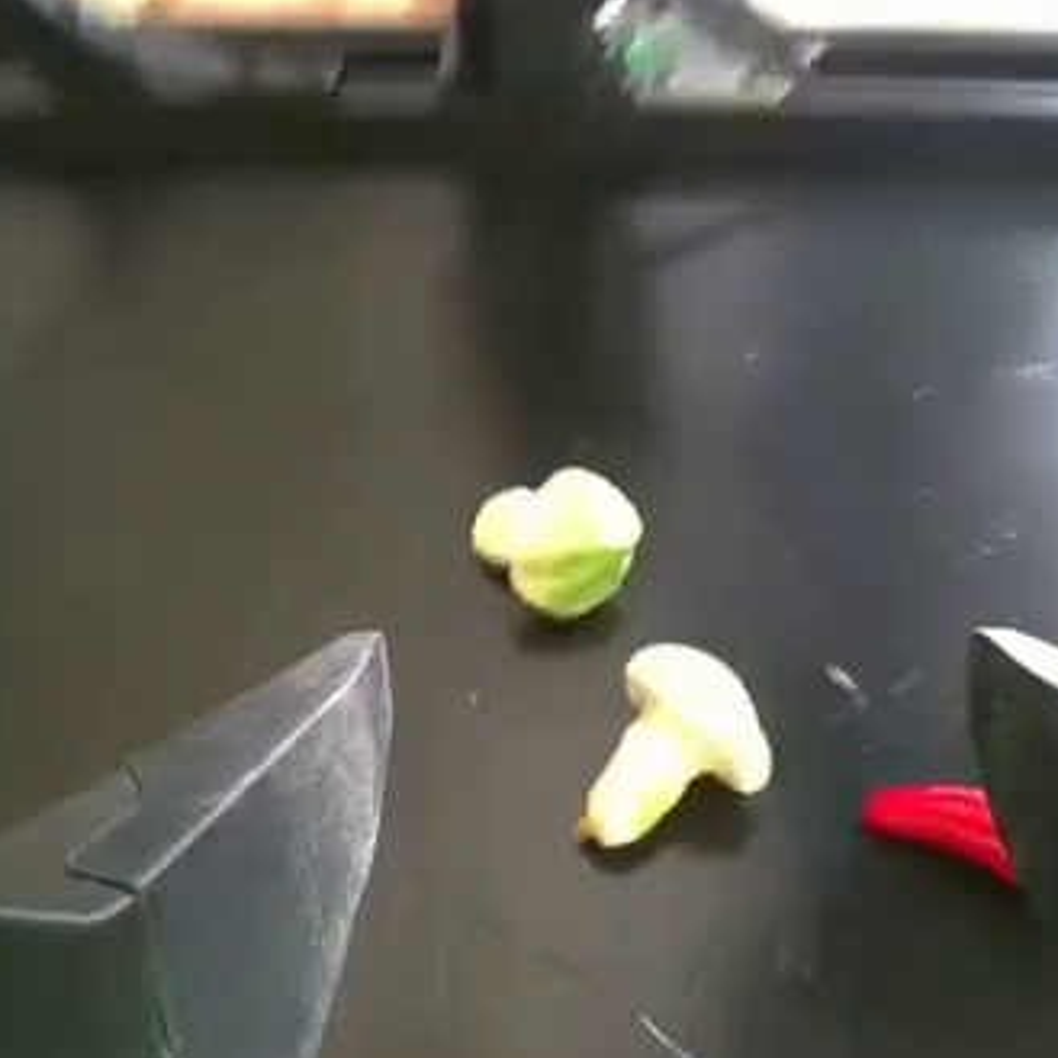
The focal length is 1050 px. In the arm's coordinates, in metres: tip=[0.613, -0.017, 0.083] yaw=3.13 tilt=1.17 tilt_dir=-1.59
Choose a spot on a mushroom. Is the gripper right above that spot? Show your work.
Mushroom: at (667, 741)
Where the gripper would land: (655, 978)
Error right in the picture: about 0.003 m
Error up in the picture: about 0.032 m
Picture right, in the arm's axes = (cos(yaw), sin(yaw)) = (cos(3.13), sin(3.13)) = (-1.000, 0.012)
Picture up, in the arm's axes = (-sin(yaw), cos(yaw)) = (-0.012, -1.000)
Move = error right * picture right + error up * picture up = 0.003 * (-1.000, 0.012) + 0.032 * (-0.012, -1.000) = (-0.003, -0.032) m
New position = tip + move = (0.613, -0.017) + (-0.003, -0.032) = (0.610, -0.049) m
Length of the move = sqrt((-0.003)^2 + (-0.032)^2) = 0.032 m
Lined up (within 0.02 m)? 0.032 >= 0.02, so no
